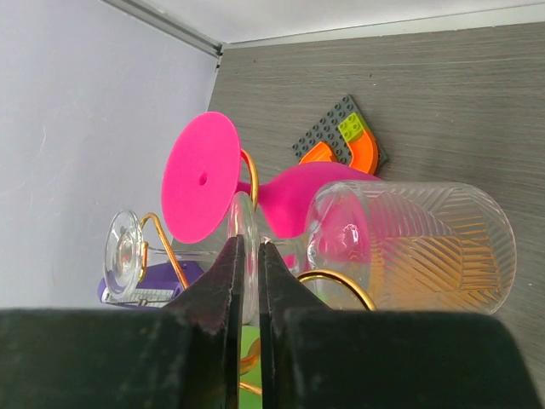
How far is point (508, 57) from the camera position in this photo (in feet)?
1.364

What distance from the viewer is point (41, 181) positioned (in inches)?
28.46

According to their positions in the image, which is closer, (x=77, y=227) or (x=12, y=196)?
(x=12, y=196)

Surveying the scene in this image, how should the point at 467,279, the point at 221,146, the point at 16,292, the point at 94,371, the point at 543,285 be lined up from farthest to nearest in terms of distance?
the point at 16,292, the point at 543,285, the point at 221,146, the point at 467,279, the point at 94,371

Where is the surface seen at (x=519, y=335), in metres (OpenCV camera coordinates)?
(0.246, 0.131, 0.372)

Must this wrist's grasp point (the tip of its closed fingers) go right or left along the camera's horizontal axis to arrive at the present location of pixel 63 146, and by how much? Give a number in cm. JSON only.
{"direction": "left", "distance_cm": 41.9}

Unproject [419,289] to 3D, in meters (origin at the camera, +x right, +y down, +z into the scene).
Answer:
(0.065, 0.038, 0.166)

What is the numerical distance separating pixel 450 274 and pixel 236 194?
0.106m

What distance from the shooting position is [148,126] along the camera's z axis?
840mm

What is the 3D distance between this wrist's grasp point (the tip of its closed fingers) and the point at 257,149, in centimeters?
56.1

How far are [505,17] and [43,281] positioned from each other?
0.919m

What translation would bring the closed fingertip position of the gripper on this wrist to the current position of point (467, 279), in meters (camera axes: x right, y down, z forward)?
(0.097, 0.017, 0.021)

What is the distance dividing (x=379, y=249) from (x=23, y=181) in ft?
2.507

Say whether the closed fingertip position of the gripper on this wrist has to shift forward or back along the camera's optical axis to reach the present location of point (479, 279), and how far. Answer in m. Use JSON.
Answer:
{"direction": "forward", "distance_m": 0.022}

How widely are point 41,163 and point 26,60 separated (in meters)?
0.191

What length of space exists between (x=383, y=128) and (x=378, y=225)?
15.08 inches

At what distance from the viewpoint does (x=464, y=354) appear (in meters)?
0.033

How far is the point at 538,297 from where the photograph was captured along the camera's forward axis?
36.6 cm

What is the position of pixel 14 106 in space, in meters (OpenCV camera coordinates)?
(-0.480, -0.181, 0.661)

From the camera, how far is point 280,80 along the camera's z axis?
0.680m

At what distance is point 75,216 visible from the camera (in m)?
0.782

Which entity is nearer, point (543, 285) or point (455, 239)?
point (455, 239)

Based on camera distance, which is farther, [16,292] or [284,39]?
[16,292]

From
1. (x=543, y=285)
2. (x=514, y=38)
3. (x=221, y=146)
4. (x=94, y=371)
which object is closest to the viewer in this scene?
(x=94, y=371)

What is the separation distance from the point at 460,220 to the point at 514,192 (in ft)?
0.904

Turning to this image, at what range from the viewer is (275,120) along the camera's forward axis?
0.674 m

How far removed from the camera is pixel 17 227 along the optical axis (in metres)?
0.714
